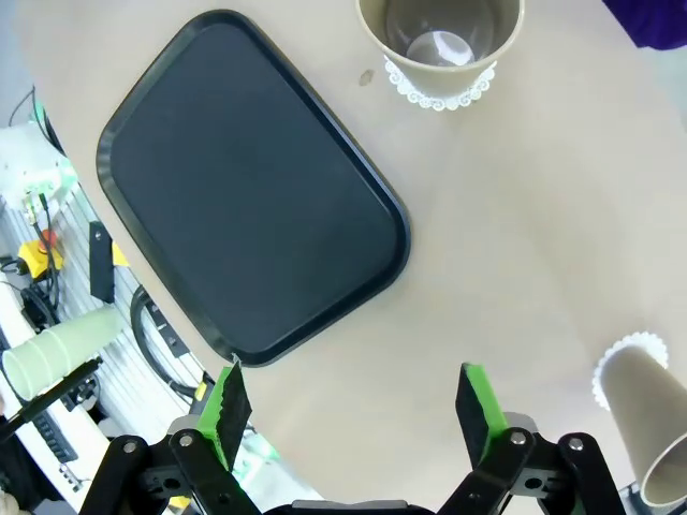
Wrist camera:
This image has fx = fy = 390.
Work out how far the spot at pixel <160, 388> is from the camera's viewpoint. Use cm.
Somewhere near 68.3 centimeters.

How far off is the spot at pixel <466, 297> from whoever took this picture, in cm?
Approximately 35.1 centimeters.

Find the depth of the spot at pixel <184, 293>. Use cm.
Roughly 41.7 centimeters.

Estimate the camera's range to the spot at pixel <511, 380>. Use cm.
It's roughly 36.3 centimeters from the lens.

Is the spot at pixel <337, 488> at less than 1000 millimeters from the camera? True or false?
true

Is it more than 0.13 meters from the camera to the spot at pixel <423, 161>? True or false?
true

